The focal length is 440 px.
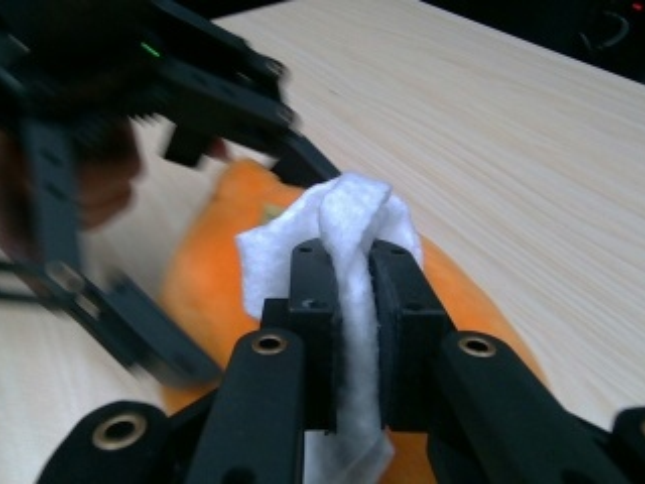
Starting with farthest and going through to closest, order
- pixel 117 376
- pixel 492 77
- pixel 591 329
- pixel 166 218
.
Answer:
pixel 492 77
pixel 166 218
pixel 591 329
pixel 117 376

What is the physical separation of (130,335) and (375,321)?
2.64 inches

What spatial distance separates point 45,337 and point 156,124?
0.678ft

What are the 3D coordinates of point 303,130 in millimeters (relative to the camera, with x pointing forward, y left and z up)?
(364, 16, 93)

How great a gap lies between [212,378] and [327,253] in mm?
38

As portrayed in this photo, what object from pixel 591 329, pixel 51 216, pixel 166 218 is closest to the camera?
pixel 51 216

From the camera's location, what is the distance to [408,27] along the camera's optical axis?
20.74 inches

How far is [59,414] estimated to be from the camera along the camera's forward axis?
0.640ft

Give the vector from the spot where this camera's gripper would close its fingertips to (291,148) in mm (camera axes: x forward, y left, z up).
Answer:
(51, 16, 42)

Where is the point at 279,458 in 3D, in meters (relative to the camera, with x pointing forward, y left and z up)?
(0.047, 0.005, -0.024)

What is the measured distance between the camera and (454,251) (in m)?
0.275

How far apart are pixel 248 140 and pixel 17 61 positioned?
0.075m

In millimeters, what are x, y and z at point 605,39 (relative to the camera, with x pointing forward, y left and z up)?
(1584, -1001, 718)

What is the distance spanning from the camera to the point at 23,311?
23.3cm

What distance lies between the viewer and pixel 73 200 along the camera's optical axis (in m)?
0.116

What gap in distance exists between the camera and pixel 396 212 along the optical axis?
120 mm

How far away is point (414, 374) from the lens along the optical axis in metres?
0.075

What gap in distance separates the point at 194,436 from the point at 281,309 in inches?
1.14

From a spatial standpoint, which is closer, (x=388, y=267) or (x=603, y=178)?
(x=388, y=267)

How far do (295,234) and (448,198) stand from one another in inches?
8.99

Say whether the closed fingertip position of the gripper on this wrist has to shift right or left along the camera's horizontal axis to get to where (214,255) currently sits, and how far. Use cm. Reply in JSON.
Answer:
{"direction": "left", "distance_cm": 3.3}

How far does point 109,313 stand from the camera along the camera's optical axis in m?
0.112

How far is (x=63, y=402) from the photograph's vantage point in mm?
199

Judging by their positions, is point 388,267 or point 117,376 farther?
point 117,376

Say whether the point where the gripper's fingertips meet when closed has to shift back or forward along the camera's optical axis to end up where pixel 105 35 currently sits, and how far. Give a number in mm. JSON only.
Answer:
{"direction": "forward", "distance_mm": 23}

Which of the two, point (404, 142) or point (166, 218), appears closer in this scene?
point (166, 218)

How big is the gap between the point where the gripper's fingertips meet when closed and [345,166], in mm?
229
